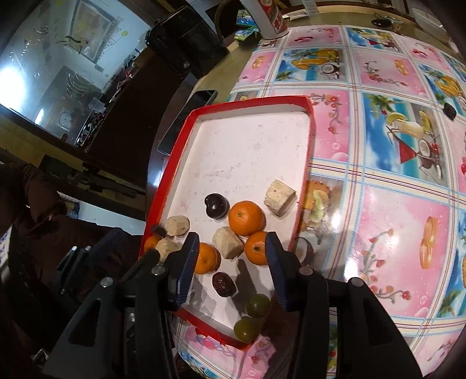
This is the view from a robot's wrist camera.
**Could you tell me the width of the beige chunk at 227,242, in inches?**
1.0 inches

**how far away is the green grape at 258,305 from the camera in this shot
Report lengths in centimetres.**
14.7 centimetres

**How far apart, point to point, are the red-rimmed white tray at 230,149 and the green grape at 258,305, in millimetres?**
200 millimetres

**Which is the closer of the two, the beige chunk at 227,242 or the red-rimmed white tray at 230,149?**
the beige chunk

